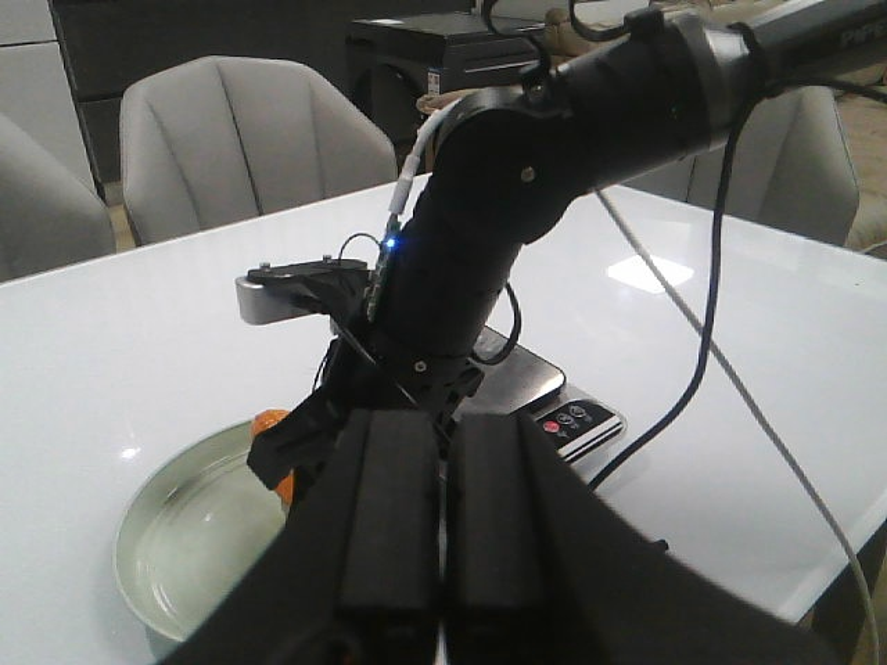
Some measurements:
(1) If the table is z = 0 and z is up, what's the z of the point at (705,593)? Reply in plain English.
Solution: Its height is 28.3 cm.
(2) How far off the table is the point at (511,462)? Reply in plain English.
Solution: It's 27.3 cm up.
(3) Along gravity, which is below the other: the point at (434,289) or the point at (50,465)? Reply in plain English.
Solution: The point at (50,465) is lower.
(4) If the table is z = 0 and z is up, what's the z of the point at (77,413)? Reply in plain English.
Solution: Its height is 0.0 cm.
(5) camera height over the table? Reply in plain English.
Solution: The camera is at 34.1 cm.
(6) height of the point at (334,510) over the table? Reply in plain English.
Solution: Its height is 27.8 cm.
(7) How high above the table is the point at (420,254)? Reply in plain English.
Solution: Its height is 21.6 cm.
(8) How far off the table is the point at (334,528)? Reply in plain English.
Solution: It's 27.9 cm up.
